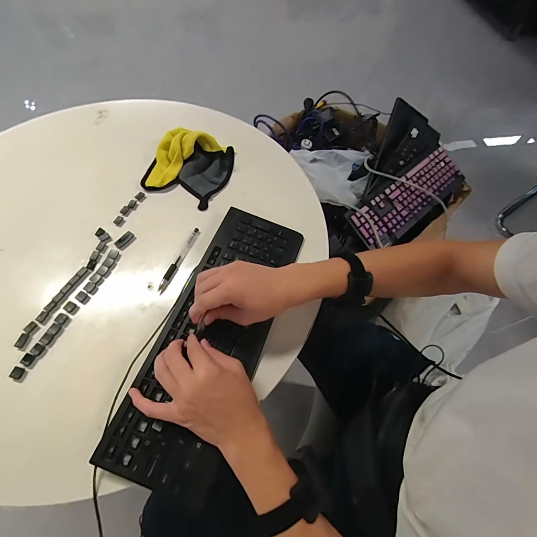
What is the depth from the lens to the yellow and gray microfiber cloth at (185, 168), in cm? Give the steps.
Edges: (157, 147), (228, 182)
True size across the view ≈ 15.4 cm
Apparent size = sqrt((228 - 157)^2 + (182 - 147)^2) = 79 px
Focal length ≈ 310 px
Depth = focal length * true size / apparent size = 310 * 15.4 / 79 = 60.4 cm
